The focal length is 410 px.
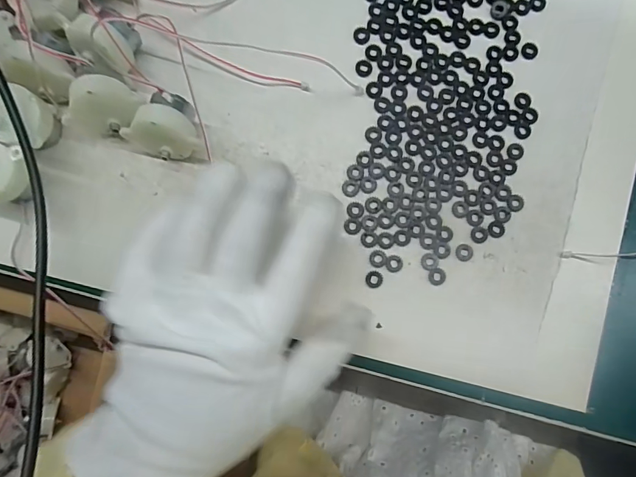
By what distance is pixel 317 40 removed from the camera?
27.4 centimetres

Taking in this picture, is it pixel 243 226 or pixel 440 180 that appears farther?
pixel 440 180

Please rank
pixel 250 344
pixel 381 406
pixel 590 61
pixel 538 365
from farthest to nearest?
pixel 381 406
pixel 590 61
pixel 538 365
pixel 250 344

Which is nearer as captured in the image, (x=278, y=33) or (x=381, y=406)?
(x=278, y=33)

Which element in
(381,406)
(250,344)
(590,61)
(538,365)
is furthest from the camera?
(381,406)

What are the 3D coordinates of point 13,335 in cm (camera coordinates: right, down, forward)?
(-30.5, 10.3, 45.7)

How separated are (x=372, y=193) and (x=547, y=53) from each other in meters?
0.146

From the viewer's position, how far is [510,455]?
275 mm

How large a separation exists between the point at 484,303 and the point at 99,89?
0.248m

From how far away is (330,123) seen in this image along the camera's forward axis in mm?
266

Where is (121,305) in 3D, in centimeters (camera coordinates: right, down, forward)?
(-8.9, 3.3, 20.2)

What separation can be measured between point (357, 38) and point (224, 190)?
142mm

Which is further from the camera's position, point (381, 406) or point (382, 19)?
point (381, 406)

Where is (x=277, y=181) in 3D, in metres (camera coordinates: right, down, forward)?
(-0.018, -0.026, 0.207)

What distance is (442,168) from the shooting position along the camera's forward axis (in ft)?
0.828

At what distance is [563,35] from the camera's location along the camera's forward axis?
25.9 centimetres

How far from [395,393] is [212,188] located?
0.806 ft

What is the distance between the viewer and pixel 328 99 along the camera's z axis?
268 millimetres

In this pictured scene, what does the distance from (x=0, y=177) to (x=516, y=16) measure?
31.8 cm

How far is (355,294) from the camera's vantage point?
0.796ft

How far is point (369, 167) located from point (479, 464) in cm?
21.3

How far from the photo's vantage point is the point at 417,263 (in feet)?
0.794

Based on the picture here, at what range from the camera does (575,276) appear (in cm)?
23.1
